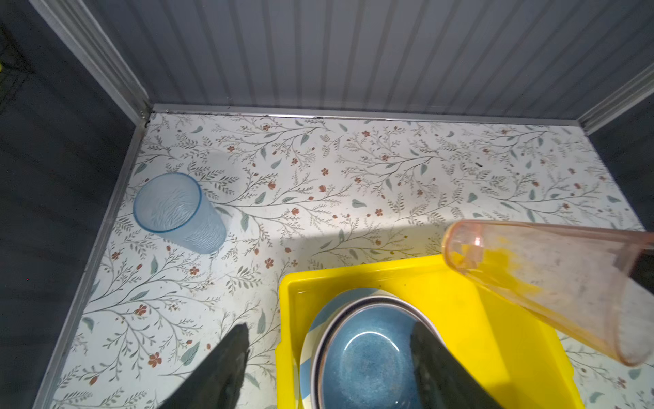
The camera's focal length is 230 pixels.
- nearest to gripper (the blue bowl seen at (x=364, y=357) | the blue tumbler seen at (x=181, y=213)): the blue bowl
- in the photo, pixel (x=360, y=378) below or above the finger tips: below
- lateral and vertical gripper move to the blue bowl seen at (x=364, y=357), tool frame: 1.9 inches right / 7.9 inches down
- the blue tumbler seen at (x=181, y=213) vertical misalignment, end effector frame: 3.8 inches down
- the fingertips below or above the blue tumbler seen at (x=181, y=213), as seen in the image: below
